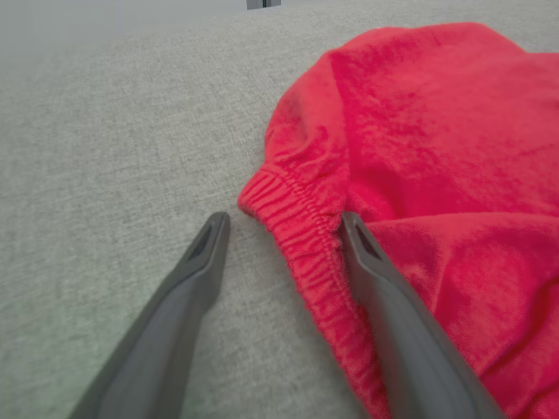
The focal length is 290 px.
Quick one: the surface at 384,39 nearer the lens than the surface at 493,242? no
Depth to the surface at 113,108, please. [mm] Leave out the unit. 134
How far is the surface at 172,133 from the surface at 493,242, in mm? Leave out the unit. 126
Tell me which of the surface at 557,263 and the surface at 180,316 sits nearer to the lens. surface at 180,316
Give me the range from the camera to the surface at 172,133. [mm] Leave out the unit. 123
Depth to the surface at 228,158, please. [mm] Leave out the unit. 114
